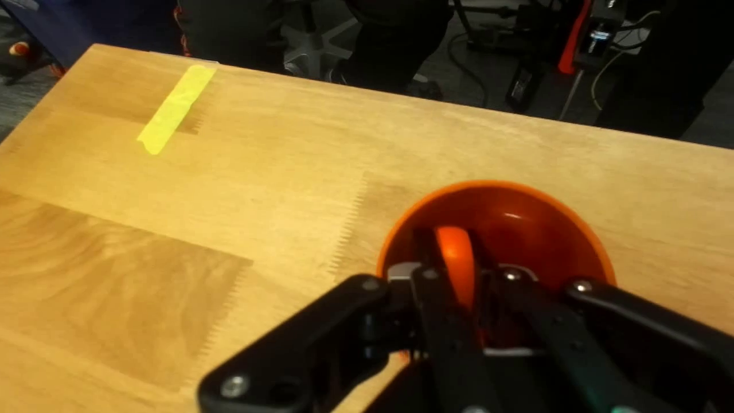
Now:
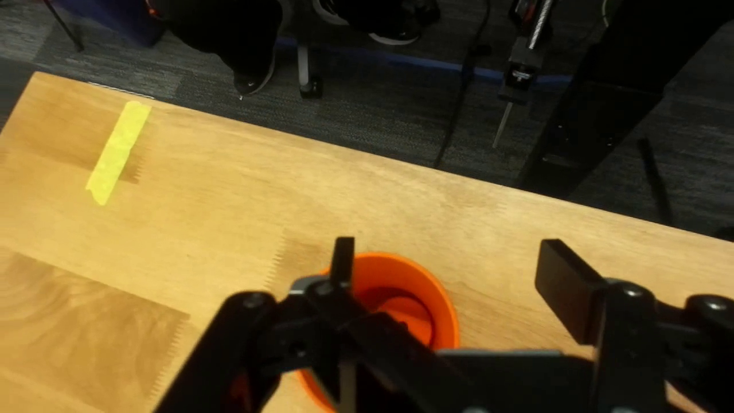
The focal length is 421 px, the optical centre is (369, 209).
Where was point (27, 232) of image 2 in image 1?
[61, 182]
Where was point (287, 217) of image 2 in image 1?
[367, 160]
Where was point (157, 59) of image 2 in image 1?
hidden
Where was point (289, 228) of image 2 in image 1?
[370, 170]
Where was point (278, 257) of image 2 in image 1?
[360, 199]
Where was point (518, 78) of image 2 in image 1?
[594, 40]
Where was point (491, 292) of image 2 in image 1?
[613, 226]
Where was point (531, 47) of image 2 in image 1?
[610, 5]
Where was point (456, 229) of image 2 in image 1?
[559, 168]
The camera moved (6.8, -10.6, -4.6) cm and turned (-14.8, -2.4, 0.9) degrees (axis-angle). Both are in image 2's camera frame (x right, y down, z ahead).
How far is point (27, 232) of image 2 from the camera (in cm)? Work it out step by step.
Same point in image 1: (61, 182)
Lens distortion: small
Corrected for the turn = (61, 182) rotated by (14.8, 2.4, -0.9) degrees = (72, 76)
Disparity in y = 76 − 232 = -156 px
Pixels from centre = 76 − 209 = -133 px
Depth = (focal length × move down − pixels from centre × move ahead) ÷ disparity = (421 × (-10.6) − (-133) × (-4.6)) ÷ (-156) = (-4462.6 − 611.8) ÷ (-156) = -5074.4 ÷ (-156) = 32.5 cm
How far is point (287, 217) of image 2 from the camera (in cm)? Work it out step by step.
Same point in image 1: (367, 160)
Lens distortion: small
Corrected for the turn = (367, 160) rotated by (14.8, 2.4, -0.9) degrees = (383, 43)
Disparity in y = 43 − 217 = -174 px
Pixels from centre = 43 − 209 = -166 px
Depth = (focal length × move down − pixels from centre × move ahead) ÷ disparity = (421 × (-10.6) − (-166) × (-4.6)) ÷ (-174) = (-4462.6 − 763.6) ÷ (-174) = -5226.2 ÷ (-174) = 30.0 cm
